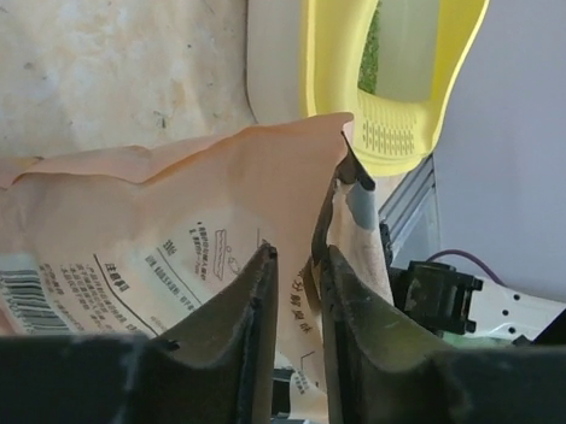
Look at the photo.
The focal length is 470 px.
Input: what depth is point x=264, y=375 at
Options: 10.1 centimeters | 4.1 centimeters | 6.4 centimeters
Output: 10.1 centimeters
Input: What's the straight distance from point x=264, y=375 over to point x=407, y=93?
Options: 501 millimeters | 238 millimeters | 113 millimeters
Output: 501 millimeters
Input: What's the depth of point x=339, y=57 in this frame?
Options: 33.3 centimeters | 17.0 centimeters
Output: 33.3 centimeters
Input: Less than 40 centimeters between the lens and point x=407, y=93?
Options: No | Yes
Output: No
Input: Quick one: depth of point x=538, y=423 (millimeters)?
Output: 30 millimeters.
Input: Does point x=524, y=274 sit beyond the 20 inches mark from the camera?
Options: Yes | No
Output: Yes
